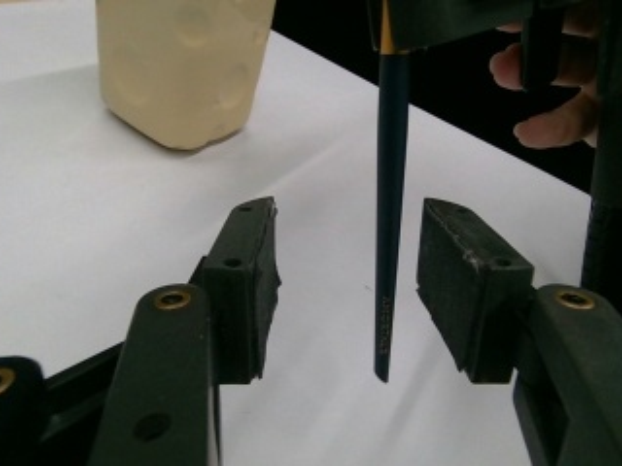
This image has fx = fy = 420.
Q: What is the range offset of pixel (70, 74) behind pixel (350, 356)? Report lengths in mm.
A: Roughly 107 millimetres
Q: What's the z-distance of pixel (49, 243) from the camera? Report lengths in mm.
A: Roughly 202 millimetres
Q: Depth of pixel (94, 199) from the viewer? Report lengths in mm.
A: Roughly 230 millimetres
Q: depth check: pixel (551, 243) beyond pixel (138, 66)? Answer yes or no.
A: Yes
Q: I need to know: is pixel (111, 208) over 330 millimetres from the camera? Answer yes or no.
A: No
